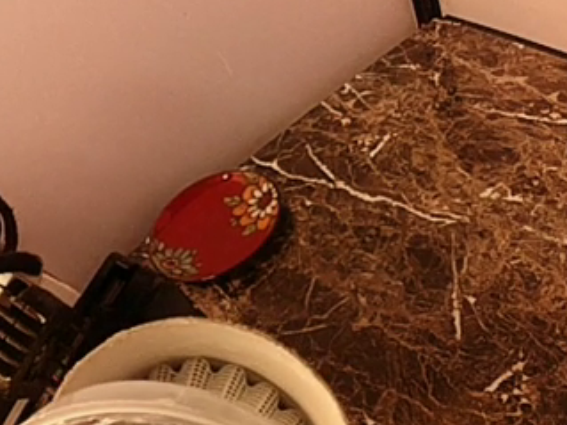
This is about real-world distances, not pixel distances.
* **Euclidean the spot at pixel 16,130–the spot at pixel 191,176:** 9.3 in.
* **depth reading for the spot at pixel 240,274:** 24.6 in.
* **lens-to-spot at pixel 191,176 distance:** 30.1 in.
